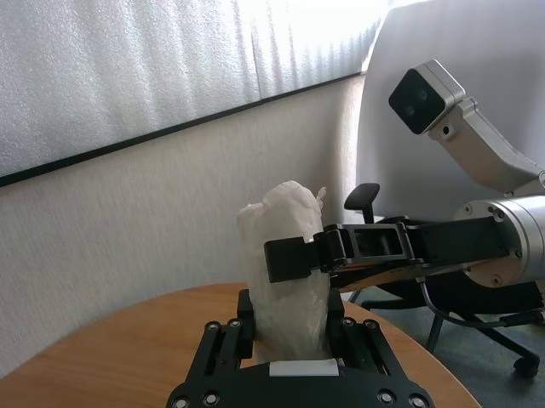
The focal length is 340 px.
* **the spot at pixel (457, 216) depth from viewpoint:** 229 mm
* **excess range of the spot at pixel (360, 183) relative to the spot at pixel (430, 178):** 191 mm
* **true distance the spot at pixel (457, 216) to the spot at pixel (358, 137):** 1124 mm
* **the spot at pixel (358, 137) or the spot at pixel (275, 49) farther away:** the spot at pixel (358, 137)
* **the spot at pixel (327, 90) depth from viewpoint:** 1122 mm
